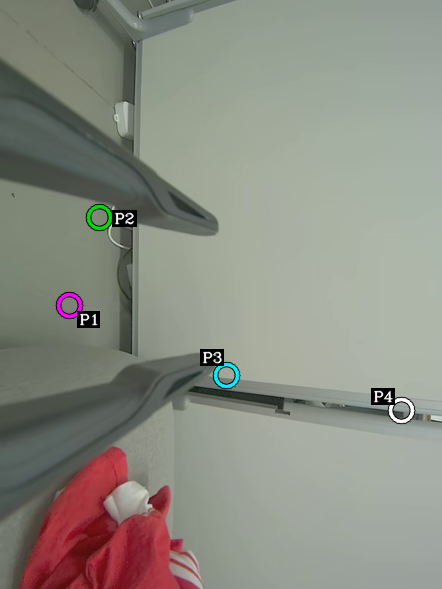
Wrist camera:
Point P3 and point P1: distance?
41.5 cm.
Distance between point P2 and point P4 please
84.9 cm.
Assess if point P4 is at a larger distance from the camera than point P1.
No.
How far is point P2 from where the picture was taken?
80.8 cm.
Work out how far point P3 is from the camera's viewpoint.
74.0 cm.
